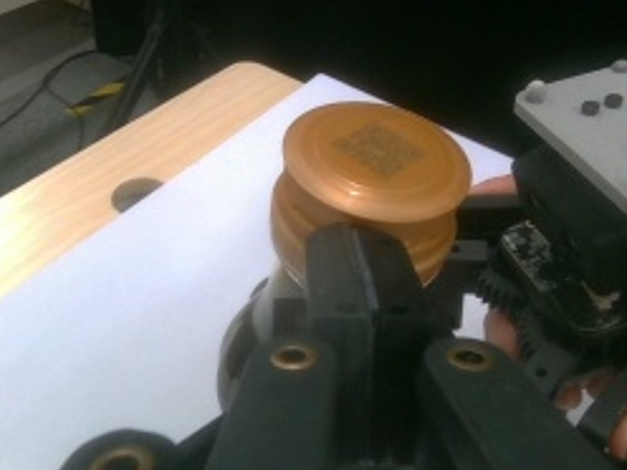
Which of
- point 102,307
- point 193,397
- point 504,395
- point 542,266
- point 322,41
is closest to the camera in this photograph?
point 504,395

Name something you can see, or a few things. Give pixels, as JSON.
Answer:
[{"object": "cap", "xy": [375, 170]}]

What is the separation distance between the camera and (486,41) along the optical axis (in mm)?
855

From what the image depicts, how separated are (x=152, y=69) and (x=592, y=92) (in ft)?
4.77

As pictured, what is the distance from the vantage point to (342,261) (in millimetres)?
92

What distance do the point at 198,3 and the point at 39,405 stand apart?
1.23 m

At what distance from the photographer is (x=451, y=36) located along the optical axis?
89.4 centimetres

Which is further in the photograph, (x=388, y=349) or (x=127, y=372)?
(x=127, y=372)

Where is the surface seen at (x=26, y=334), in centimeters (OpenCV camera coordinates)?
(-18.0, 6.3, 33.7)

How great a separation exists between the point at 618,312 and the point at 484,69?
2.630 feet

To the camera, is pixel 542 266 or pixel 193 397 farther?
pixel 193 397

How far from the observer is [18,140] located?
57.74 inches

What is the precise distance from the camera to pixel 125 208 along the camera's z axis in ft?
1.48

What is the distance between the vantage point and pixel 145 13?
1.50 m

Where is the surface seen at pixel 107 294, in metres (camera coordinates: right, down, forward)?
(-0.140, 0.040, 0.366)

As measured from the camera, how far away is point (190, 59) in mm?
1461

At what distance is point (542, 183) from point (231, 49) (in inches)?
50.92

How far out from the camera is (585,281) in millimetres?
150
